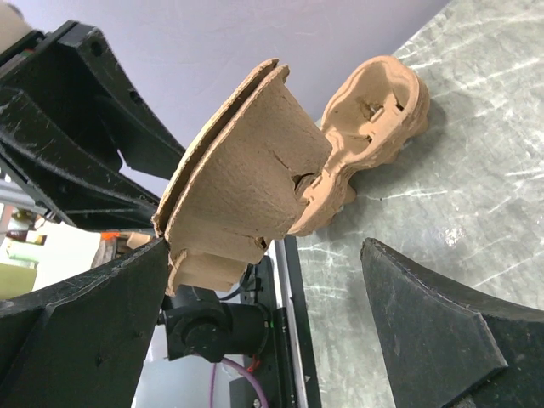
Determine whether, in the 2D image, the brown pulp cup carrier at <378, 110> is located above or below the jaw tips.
In the 2D image, the brown pulp cup carrier at <378, 110> is above the jaw tips.
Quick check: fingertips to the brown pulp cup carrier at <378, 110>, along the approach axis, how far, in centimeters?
The brown pulp cup carrier at <378, 110>: 23.8 cm.
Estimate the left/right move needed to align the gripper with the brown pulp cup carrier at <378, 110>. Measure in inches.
4.6 in to the right or so.
